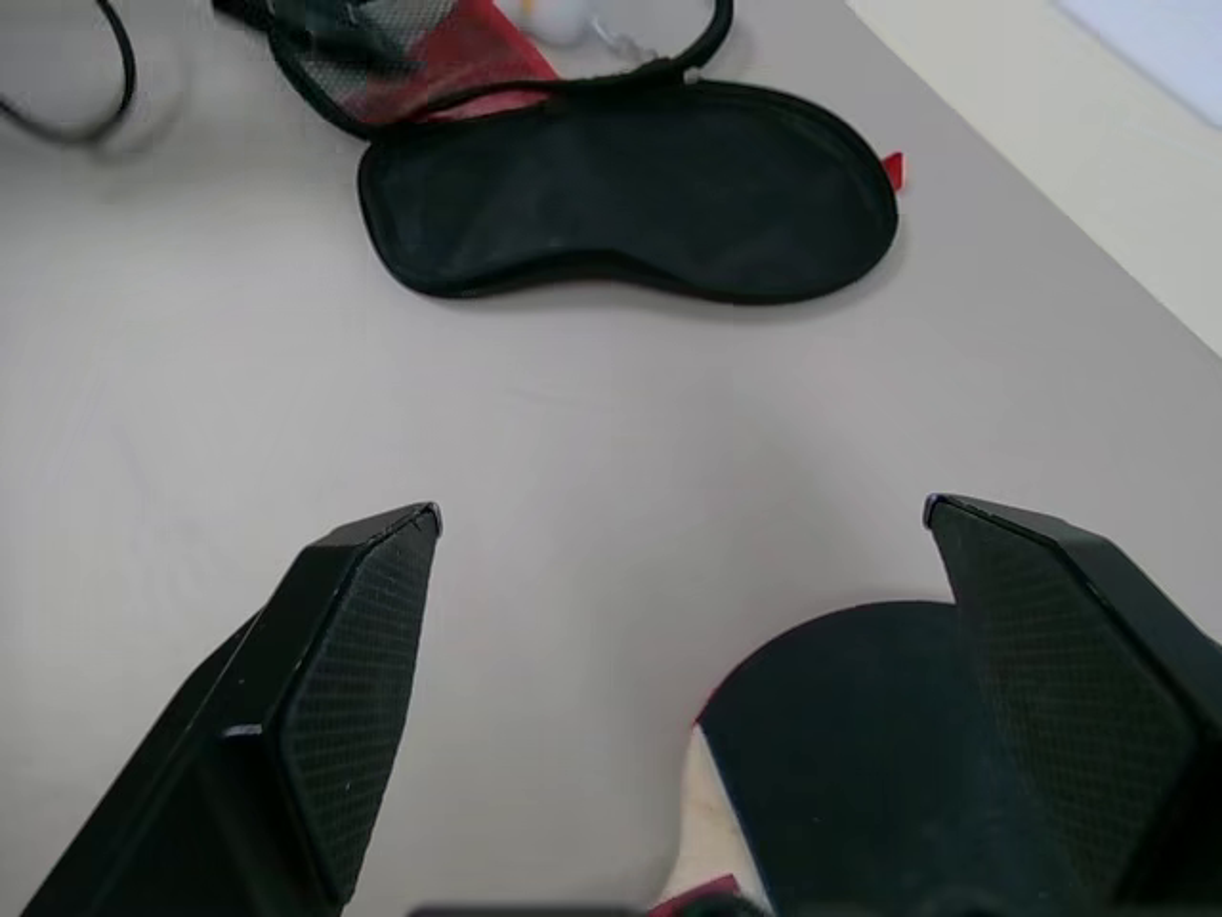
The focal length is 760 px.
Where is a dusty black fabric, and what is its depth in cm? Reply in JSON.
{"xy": [728, 191], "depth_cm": 38.0}
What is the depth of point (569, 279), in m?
0.342
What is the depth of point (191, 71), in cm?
37.5
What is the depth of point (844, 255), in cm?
36.9
